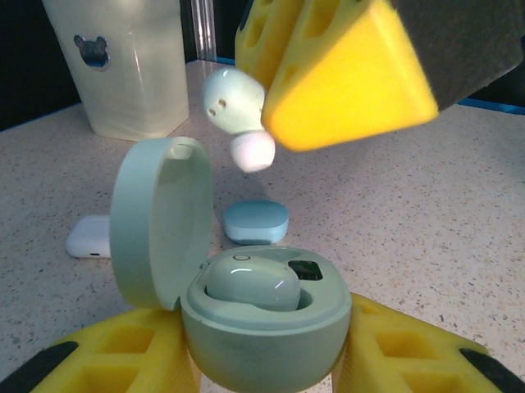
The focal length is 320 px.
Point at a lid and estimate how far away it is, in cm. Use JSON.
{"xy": [150, 169], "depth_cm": 6.0}
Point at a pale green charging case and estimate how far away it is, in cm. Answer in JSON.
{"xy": [250, 348], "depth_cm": 5.8}
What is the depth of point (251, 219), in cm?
28.2
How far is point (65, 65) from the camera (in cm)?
56.4
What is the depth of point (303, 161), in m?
0.409
